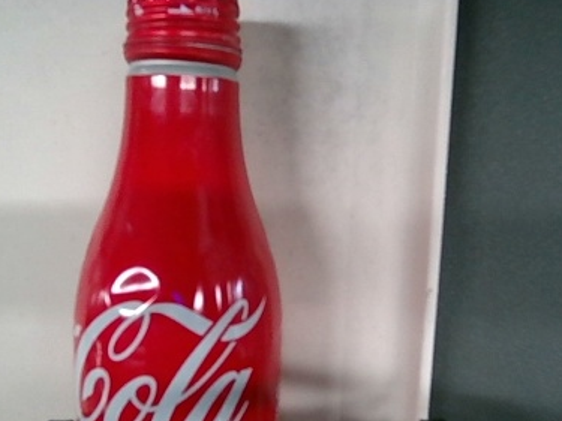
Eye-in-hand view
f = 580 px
Operator: Any coke bottle in view? Answer yes or no.
Robot: Yes
Operator: Which one is deeper in the image, point <402, 402> or point <164, 346>?
Robot: Point <402, 402>
